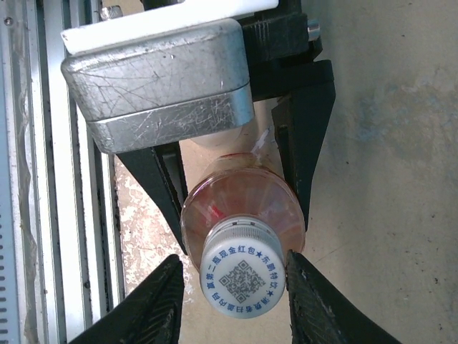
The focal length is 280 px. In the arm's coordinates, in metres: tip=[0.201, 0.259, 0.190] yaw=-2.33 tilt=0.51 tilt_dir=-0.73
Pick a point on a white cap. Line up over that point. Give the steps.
White cap: pixel (242, 265)
Going straight down, the gripper lands at: (233, 266)
Gap right in the image ≈ 0.003 m
Gap up in the image ≈ 0.001 m
Image right, in the arm's axes = (cos(yaw), sin(yaw)) = (cos(-2.33), sin(-2.33)) = (-0.688, -0.725)
Image up, in the arm's axes = (-sin(yaw), cos(yaw)) = (0.725, -0.688)
Move = gap right × image right + gap up × image up = 0.003 × (-0.688, -0.725) + 0.001 × (0.725, -0.688) = (-0.001, -0.003) m
Target = tip + move = (0.201, 0.259) + (-0.001, -0.003) = (0.200, 0.256) m
Length of the move = √((-0.001)² + (-0.003)²) = 0.003 m
Lined up before the move (within 0.02 m)? 0.003 < 0.02, so yes
